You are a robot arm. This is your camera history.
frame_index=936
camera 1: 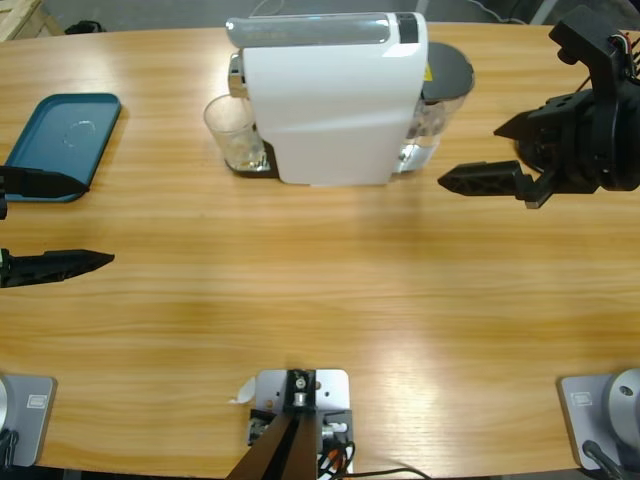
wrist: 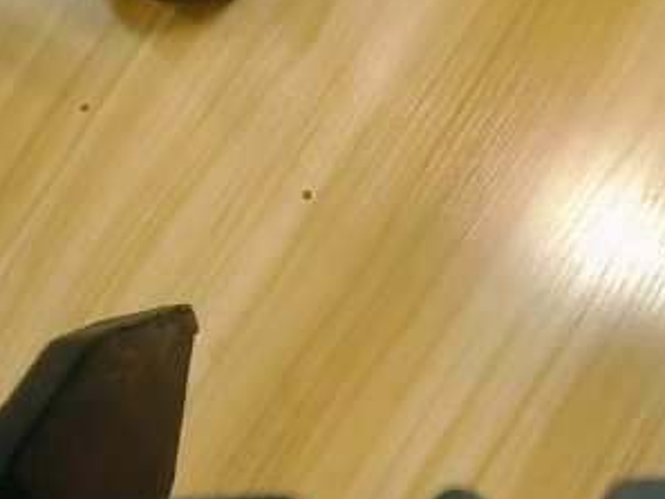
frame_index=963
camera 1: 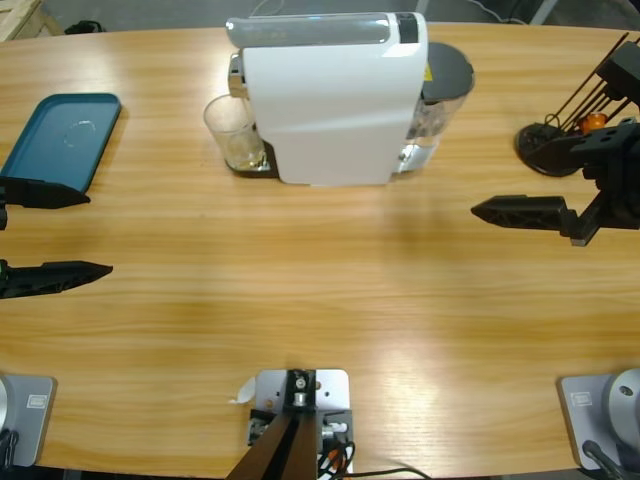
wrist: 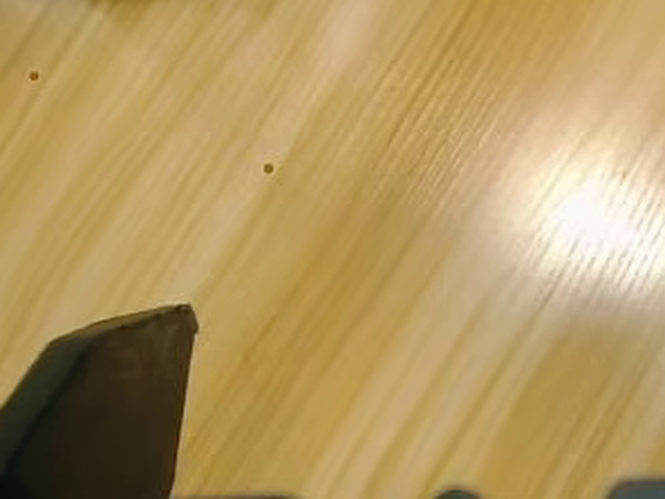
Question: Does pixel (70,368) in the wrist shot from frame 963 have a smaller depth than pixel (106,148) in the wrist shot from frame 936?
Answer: yes

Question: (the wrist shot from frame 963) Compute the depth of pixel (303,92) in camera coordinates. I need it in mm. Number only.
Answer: 288

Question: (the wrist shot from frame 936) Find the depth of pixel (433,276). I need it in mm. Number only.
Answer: 273

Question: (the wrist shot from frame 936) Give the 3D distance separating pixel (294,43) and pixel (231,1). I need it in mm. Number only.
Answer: 32

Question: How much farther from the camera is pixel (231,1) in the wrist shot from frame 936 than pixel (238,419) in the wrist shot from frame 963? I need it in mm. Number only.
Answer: 48

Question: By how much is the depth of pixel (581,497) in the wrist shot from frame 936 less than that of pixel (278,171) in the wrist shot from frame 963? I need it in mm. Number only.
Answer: 39

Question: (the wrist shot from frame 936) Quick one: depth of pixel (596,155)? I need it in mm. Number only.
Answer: 275

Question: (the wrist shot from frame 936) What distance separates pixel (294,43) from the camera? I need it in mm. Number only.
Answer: 303

